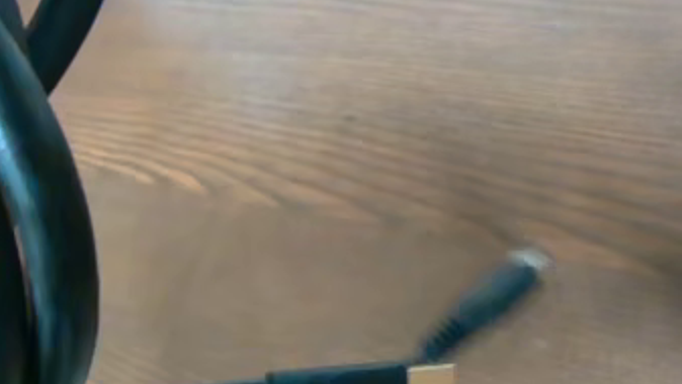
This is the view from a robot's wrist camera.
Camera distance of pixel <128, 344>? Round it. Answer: about 48 centimetres
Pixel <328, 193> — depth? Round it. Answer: about 48 centimetres
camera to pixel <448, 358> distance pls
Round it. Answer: about 36 centimetres
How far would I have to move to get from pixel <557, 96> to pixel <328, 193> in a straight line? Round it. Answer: about 17 centimetres
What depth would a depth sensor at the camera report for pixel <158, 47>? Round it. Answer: about 68 centimetres
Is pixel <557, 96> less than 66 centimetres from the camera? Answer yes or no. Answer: yes
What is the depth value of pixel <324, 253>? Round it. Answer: about 45 centimetres
